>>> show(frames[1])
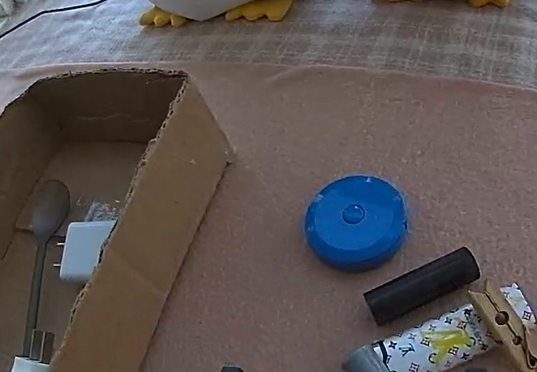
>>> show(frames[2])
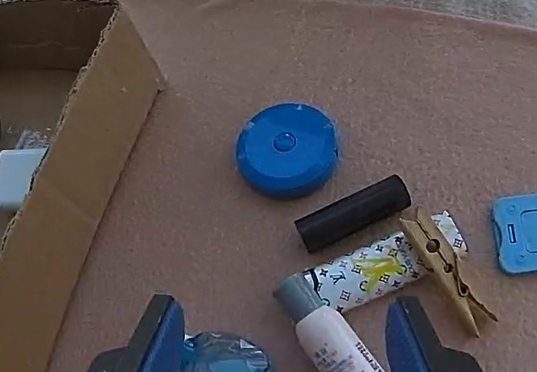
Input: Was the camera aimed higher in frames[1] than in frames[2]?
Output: yes
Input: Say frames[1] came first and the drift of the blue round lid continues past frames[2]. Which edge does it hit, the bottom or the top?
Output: the top
